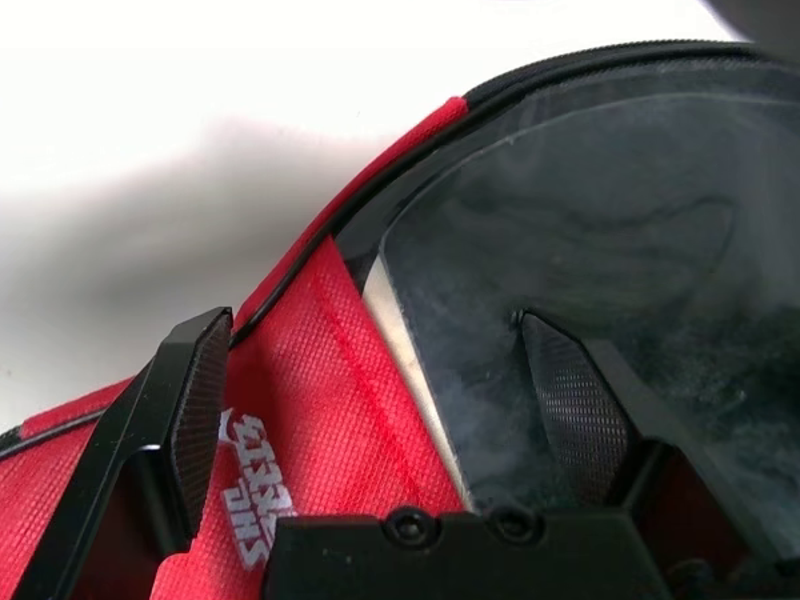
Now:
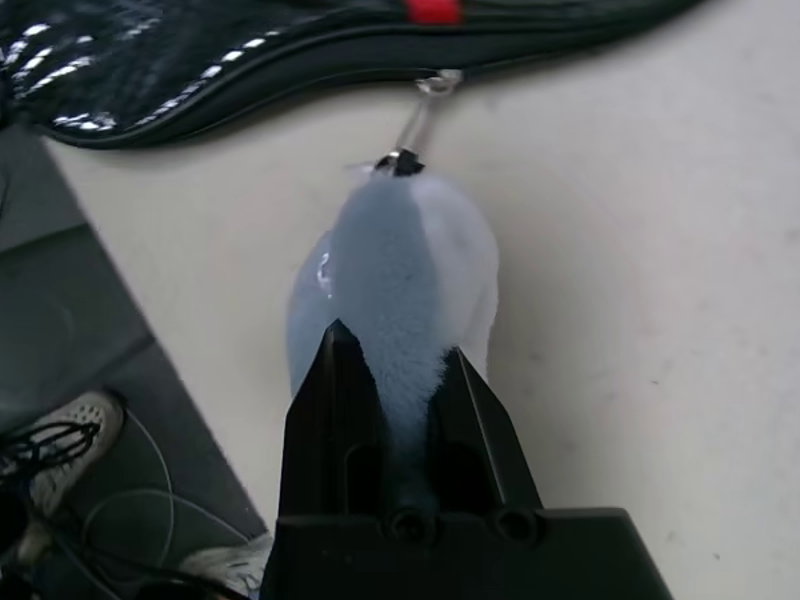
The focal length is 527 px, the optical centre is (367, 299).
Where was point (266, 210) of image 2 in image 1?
out of view
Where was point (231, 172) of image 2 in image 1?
out of view
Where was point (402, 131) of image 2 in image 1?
out of view
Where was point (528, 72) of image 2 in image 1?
out of view
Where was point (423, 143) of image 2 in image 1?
out of view
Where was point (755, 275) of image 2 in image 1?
out of view
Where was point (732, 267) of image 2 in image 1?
out of view
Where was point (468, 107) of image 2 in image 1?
out of view
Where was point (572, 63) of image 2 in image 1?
out of view
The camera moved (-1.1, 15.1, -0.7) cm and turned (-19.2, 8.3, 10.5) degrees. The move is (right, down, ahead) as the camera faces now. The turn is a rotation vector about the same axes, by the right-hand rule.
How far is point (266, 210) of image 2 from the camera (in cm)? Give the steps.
Match in image 1: out of view, so can't triangulate
Depth by eye ≈ 19.0 cm
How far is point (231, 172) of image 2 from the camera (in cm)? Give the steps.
Match in image 1: out of view, so can't triangulate
Depth by eye ≈ 18.9 cm
